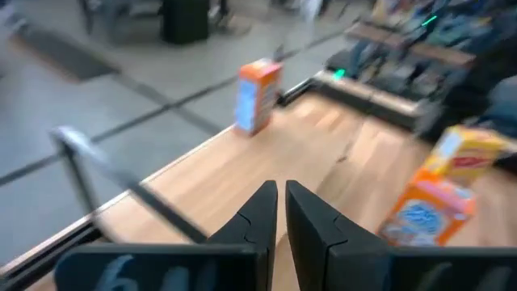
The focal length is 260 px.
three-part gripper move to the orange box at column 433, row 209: 8.2 inches right, 5.1 inches down, 7.3 inches forward
